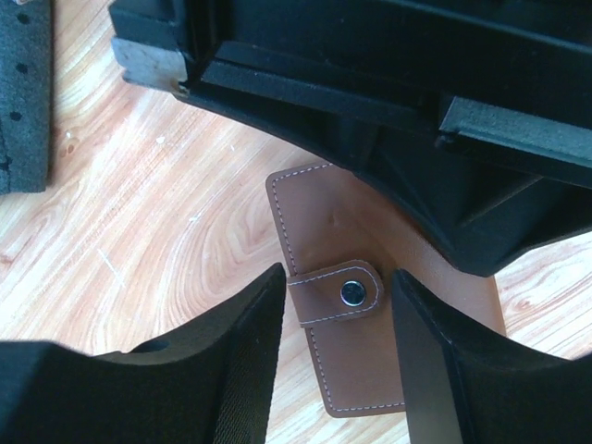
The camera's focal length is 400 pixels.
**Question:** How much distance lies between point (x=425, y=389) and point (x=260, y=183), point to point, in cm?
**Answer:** 12.0 centimetres

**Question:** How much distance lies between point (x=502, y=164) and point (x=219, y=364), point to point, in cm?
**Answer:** 5.9 centimetres

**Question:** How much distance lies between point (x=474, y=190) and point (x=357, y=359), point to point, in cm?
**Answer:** 8.8 centimetres

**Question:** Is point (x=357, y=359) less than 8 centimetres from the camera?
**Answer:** no

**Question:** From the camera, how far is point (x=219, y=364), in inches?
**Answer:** 2.9 inches

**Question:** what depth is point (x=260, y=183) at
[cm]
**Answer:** 18.4 centimetres

